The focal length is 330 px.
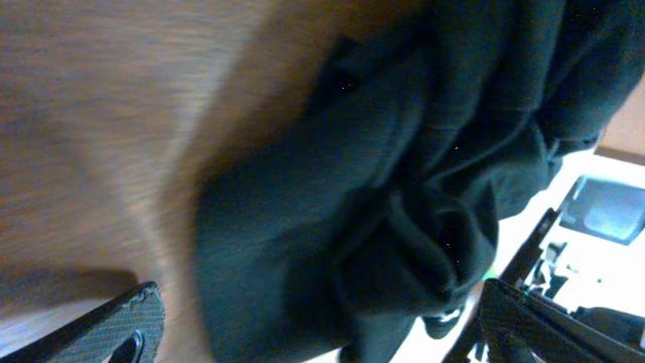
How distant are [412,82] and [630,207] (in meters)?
2.835

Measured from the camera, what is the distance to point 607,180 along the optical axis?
86.43 inches

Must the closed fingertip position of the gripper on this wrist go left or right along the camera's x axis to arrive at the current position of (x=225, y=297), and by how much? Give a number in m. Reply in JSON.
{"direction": "left", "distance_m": 0.033}

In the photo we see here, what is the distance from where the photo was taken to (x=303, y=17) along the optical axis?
0.336 feet

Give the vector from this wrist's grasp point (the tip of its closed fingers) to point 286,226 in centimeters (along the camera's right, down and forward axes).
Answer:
(-1.1, -1.9, 1.1)

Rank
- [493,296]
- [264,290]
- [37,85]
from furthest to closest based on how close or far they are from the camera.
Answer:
[264,290]
[493,296]
[37,85]

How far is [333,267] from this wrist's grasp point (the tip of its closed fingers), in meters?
0.035

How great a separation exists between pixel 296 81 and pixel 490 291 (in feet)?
0.283

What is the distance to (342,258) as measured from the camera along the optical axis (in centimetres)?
12.8

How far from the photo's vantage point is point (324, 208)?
0.355 feet

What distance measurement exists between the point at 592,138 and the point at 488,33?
0.575 ft

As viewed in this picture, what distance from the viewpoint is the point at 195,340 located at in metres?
0.118

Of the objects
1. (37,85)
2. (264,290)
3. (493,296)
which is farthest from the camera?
(264,290)

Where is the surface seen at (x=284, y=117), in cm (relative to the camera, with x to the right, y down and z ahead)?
(-1.3, -2.2, 11.1)

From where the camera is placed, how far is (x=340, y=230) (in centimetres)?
12.3

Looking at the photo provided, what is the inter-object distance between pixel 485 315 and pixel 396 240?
3.7 centimetres

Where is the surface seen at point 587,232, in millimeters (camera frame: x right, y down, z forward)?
(1884, 358, 2312)

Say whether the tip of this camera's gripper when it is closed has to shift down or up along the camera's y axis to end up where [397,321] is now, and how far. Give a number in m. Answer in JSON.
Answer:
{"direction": "down", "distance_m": 0.026}

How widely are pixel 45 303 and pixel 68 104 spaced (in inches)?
1.97

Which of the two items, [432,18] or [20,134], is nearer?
[20,134]

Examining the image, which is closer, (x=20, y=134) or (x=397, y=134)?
(x=20, y=134)

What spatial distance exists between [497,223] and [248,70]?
0.141 metres

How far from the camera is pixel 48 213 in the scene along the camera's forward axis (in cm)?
7.5

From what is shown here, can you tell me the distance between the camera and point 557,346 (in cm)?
6.5

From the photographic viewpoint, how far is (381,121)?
101 millimetres

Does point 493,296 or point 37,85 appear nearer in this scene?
point 37,85

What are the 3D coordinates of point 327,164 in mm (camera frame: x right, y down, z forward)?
(1, -5, 101)
